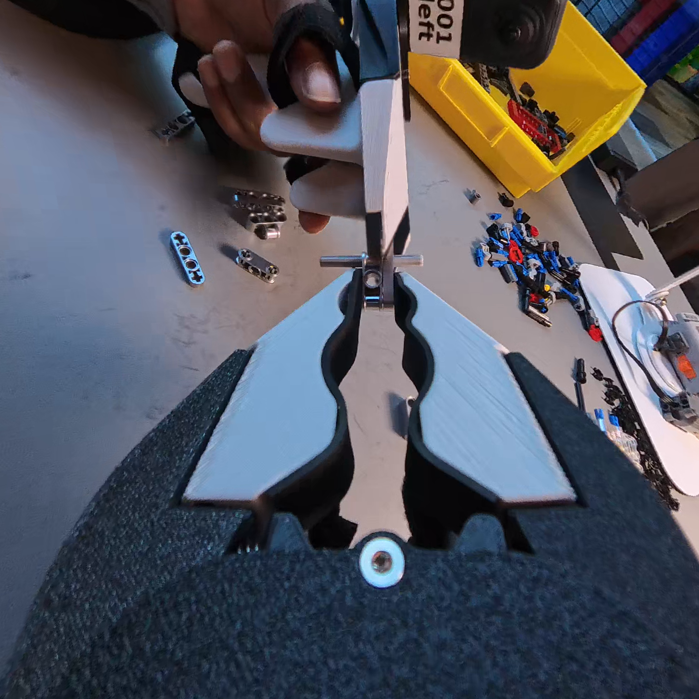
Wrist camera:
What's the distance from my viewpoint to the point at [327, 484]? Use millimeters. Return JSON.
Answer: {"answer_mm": 73}
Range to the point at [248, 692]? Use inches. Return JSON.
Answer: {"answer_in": 1.8}
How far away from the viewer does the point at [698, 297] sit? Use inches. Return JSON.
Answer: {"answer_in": 91.1}
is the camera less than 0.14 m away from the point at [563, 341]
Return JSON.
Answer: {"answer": false}
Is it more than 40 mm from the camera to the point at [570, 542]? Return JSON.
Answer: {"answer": true}
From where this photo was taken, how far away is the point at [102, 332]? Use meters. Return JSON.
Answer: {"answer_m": 0.173}
